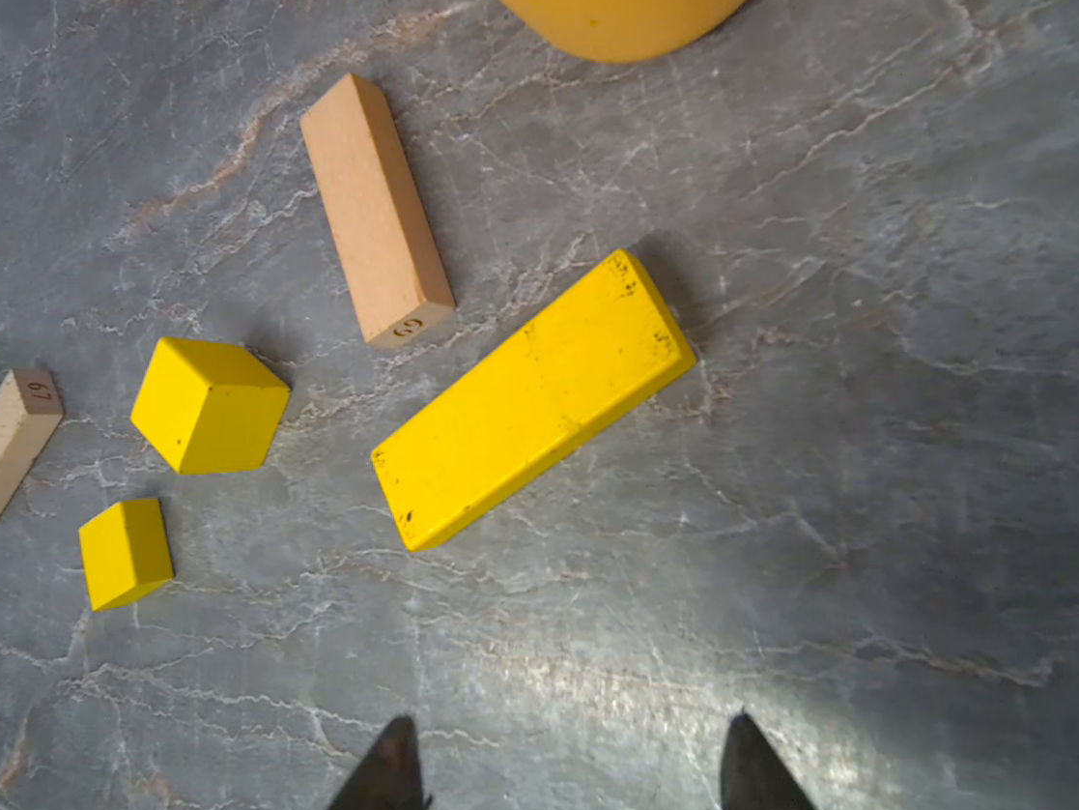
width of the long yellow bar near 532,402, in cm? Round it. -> Maybe 3 cm.
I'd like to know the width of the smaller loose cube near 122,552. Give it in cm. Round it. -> I'd put it at 3 cm.
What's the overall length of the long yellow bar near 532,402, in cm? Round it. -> around 9 cm
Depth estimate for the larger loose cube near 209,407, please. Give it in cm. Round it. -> The larger loose cube near 209,407 sits about 20 cm away.
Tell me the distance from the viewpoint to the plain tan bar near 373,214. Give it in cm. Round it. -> I'd say 19 cm.
